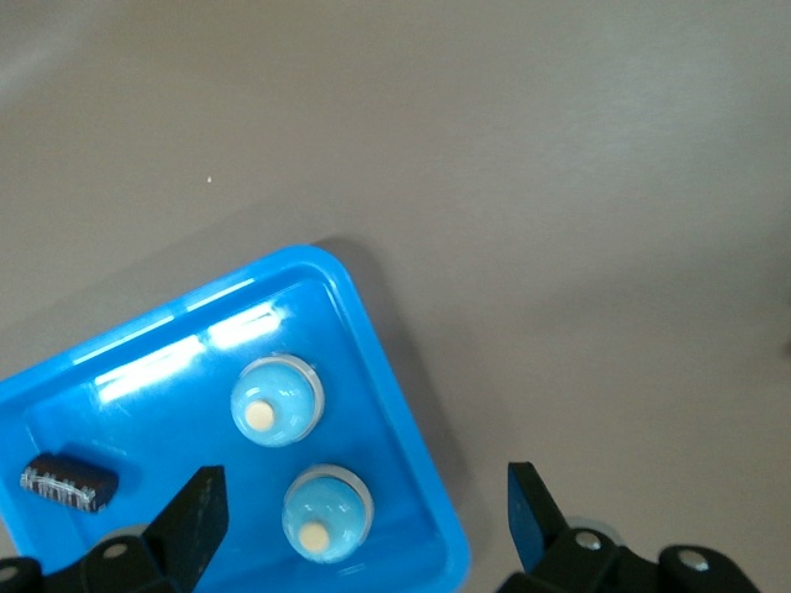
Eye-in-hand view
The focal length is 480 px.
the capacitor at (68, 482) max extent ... 6.5 cm
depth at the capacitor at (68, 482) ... 35.5 cm
